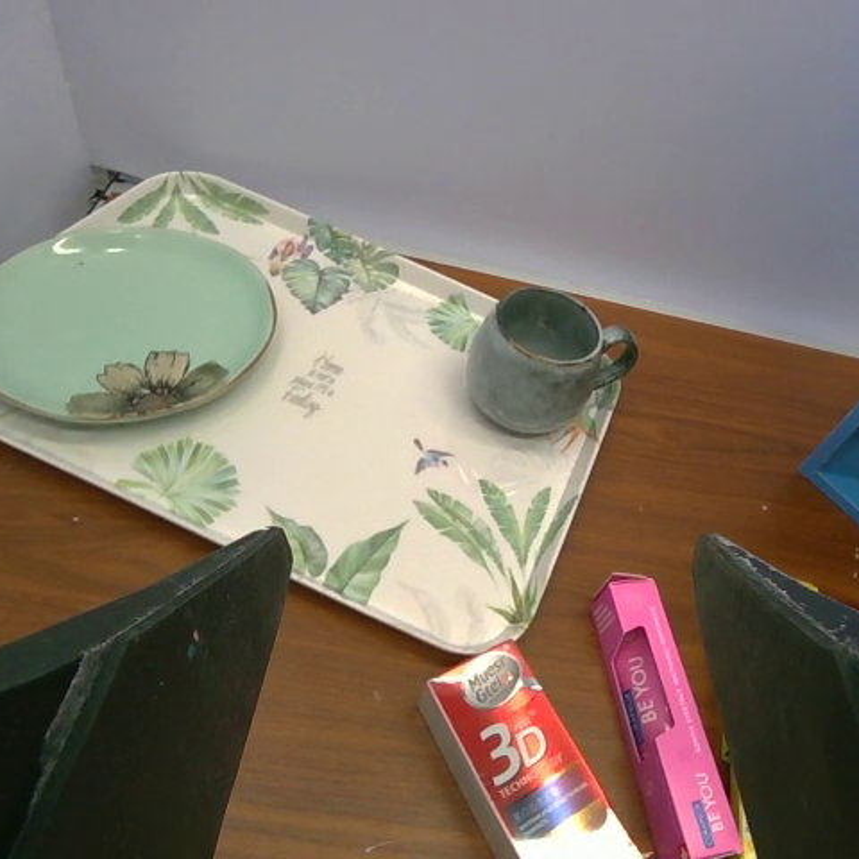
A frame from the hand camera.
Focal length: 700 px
Prompt: If this photo were rotated 180 degrees, would the pink carton @ x=677, y=770 end up right of centre? Answer in JSON.
Response: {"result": "no"}

Prompt: To approach the pink carton @ x=677, y=770, should a gripper at the image's centre head left or right in the picture? Answer in JSON.
Response: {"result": "right"}

